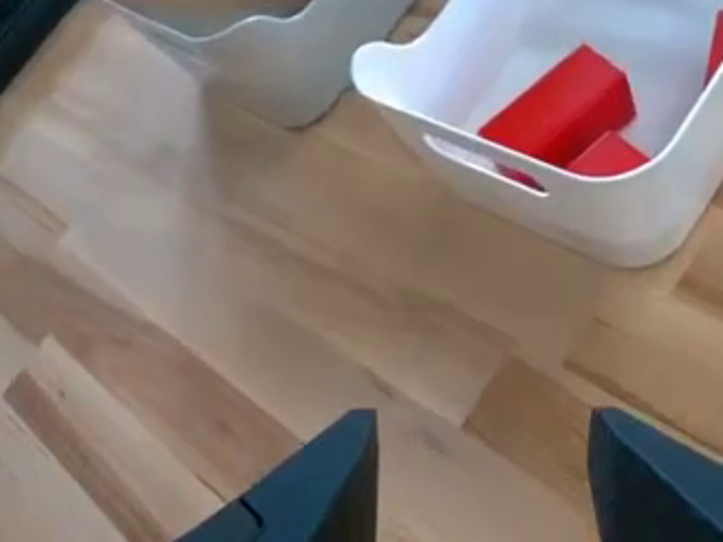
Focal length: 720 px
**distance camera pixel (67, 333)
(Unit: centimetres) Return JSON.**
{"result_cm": 43.0}

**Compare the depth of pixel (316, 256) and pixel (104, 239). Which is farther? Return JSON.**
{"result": "pixel (104, 239)"}

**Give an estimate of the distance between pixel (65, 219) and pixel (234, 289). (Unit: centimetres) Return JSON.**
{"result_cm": 16.1}

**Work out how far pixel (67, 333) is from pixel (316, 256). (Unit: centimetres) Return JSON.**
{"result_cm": 16.4}

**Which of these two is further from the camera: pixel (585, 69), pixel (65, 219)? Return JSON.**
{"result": "pixel (65, 219)"}

